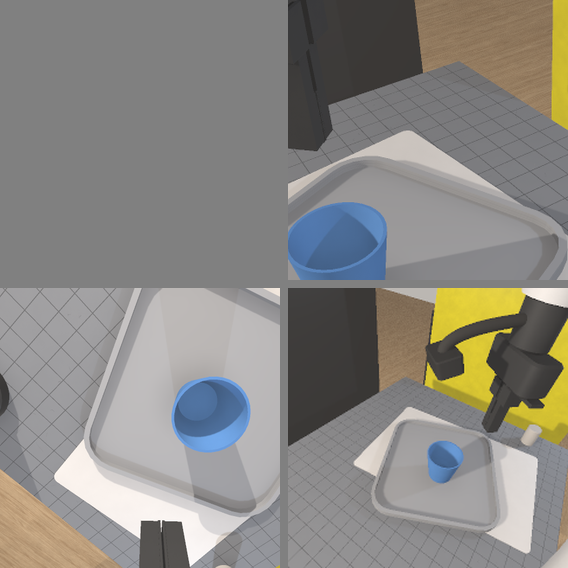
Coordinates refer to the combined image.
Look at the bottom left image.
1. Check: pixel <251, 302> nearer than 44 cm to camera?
Yes
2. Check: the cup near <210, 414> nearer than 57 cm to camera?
Yes
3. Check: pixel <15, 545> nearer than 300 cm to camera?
Yes
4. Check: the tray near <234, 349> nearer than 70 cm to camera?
Yes
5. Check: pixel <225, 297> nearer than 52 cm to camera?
Yes
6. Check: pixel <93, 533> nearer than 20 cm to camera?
No
